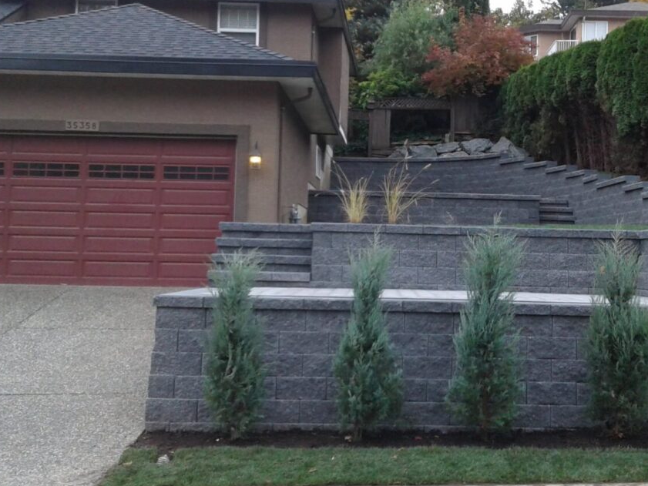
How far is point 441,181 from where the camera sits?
22617 mm

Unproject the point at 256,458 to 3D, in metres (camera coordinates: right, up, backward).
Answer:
(-0.48, -1.56, -6.68)

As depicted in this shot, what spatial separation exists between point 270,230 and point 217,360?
15.5 ft

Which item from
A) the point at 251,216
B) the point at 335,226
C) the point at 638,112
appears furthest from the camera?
the point at 638,112

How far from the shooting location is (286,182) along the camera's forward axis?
47.7 feet

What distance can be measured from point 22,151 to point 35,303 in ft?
9.08

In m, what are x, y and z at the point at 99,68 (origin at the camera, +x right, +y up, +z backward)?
(-3.14, 2.46, -12.86)

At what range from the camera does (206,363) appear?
7.10 metres

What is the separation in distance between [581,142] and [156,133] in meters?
10.4

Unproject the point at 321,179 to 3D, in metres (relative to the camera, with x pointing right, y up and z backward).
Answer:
(-0.05, 1.41, -20.16)

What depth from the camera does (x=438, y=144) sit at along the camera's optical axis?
84.7 ft

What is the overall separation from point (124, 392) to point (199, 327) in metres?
1.31

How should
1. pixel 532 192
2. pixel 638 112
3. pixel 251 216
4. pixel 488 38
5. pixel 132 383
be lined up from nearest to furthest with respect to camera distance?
1. pixel 132 383
2. pixel 251 216
3. pixel 638 112
4. pixel 532 192
5. pixel 488 38

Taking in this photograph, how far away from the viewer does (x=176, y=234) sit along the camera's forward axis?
13.5 m

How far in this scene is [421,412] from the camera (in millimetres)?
7338

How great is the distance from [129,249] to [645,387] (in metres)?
8.57

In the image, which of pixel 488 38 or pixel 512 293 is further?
pixel 488 38

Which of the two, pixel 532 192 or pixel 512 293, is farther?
pixel 532 192

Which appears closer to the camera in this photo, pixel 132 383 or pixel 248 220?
pixel 132 383

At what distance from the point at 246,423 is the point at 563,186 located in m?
12.4

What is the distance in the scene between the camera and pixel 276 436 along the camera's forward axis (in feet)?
23.9

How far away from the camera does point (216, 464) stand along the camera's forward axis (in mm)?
6580

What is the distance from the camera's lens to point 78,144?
13605 mm
